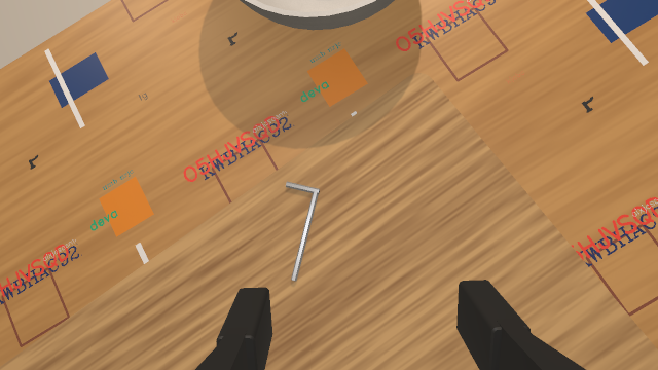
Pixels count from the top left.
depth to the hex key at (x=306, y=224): 23.6 centimetres
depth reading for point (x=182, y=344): 23.7 centimetres
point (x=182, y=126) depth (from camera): 26.1 centimetres
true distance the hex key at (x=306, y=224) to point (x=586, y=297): 16.4 centimetres
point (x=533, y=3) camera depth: 24.7 centimetres
